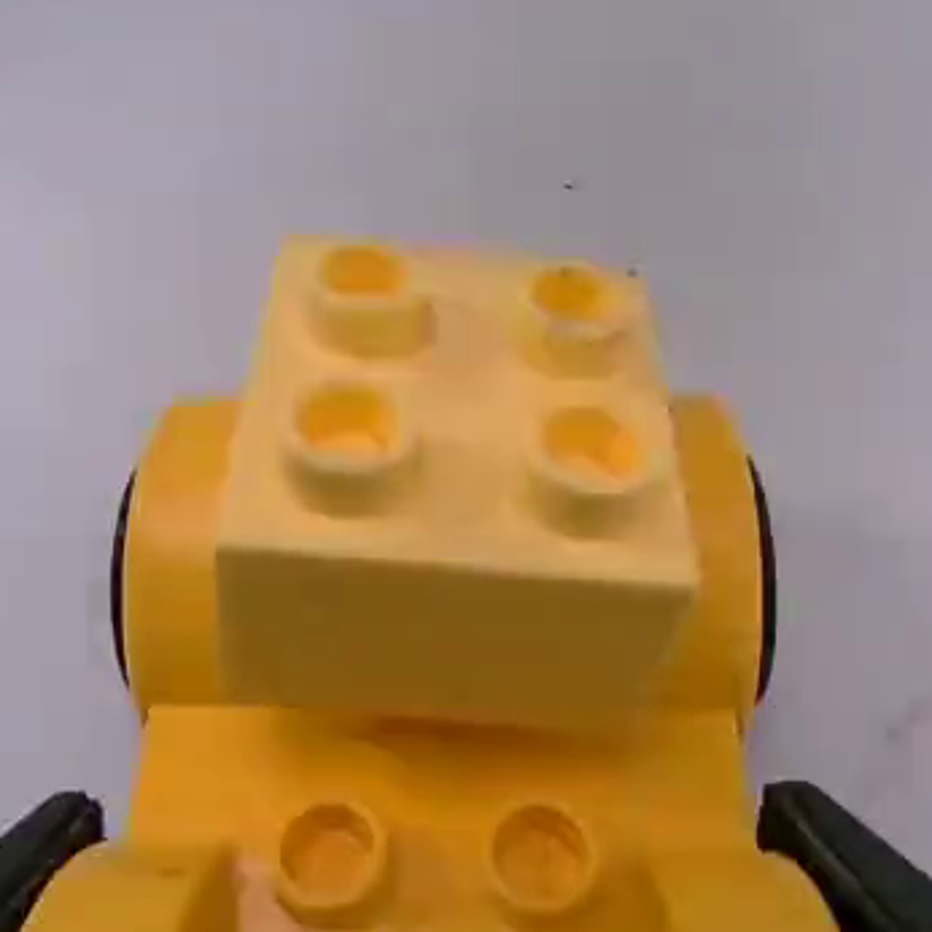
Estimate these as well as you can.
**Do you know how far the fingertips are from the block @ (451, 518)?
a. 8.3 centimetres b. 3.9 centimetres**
b

